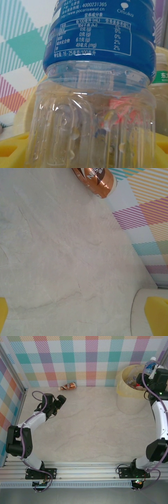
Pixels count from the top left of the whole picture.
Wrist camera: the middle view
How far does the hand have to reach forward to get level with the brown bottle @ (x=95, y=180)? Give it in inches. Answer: 10.3 in in the pointing direction.
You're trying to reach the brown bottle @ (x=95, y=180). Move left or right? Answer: Confirmed: right.
